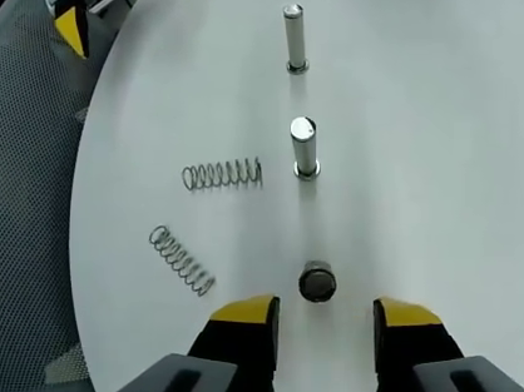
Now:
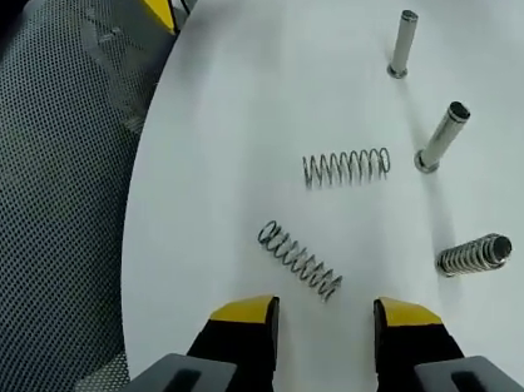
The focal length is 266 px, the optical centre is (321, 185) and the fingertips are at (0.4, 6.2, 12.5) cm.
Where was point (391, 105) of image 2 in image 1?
[283, 106]
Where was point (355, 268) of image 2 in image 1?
[232, 270]
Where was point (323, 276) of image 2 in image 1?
[198, 275]
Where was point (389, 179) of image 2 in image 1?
[264, 187]
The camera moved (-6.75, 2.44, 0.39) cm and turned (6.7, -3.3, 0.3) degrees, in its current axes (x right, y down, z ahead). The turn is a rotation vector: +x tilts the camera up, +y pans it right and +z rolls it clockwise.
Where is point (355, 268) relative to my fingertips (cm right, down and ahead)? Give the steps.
In image 1: (232, 270)
Lens distortion: too large to triangulate
Depth ≈ 14.3 cm
Right of the camera ≈ 1.9 cm
Down from the camera ≈ 4.6 cm
From the fingertips = (right, down, depth) - fingertips = (1.9, 4.6, 14.3) - (0.4, 6.2, 12.5) = (1.5, -1.6, 1.8) cm
Between the fingers? no
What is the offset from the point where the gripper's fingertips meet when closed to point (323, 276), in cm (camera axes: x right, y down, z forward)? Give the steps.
In image 1: (198, 275)
Lens distortion: too large to triangulate
Depth ≈ 14.2 cm
Right of the camera ≈ 0.1 cm
Down from the camera ≈ 5.1 cm
From the fingertips = (right, down, depth) - fingertips = (0.1, 5.1, 14.2) - (0.4, 6.2, 12.5) = (-0.3, -1.1, 1.7) cm
Between the fingers? no
